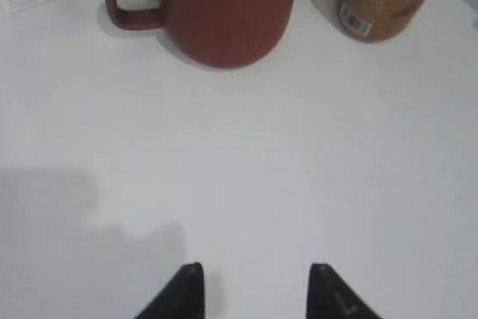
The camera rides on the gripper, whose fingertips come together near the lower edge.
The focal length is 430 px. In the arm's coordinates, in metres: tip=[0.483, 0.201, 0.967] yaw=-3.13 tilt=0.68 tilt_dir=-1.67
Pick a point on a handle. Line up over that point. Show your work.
Handle: at (147, 18)
Spot straight below the gripper: (230, 311)
Error right in the image ≈ -0.060 m
Error up in the image ≈ 0.187 m
Image right, in the arm's axes = (cos(yaw), sin(yaw)) = (cos(-3.13), sin(-3.13)) = (-1.000, -0.012)
Image up, in the arm's axes = (-sin(yaw), cos(yaw)) = (0.012, -1.000)
Move = error right × image right + error up × image up = -0.060 × (-1.000, -0.012) + 0.187 × (0.012, -1.000) = (0.062, -0.186) m
Goal = tip + move = (0.483, 0.201) + (0.062, -0.186) = (0.545, 0.015) m
Distance to move = √(0.062² + (-0.186)²) = 0.196 m
Already lined up (within 0.02 m)? 0.196 ≥ 0.02, so no
